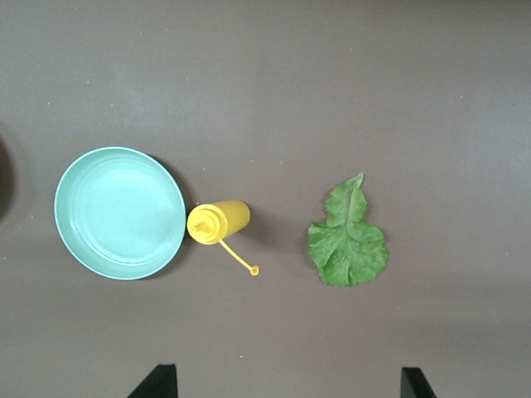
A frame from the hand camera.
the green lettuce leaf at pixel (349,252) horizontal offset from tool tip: Right 0.06 m.
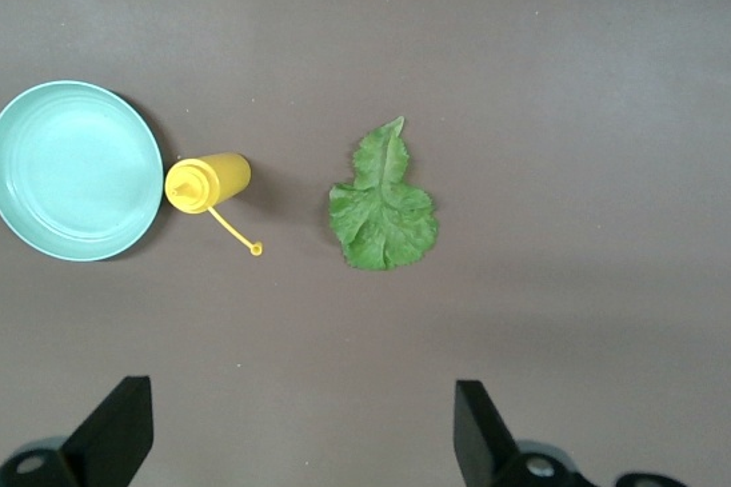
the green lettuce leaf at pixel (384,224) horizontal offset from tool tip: Right 0.06 m.
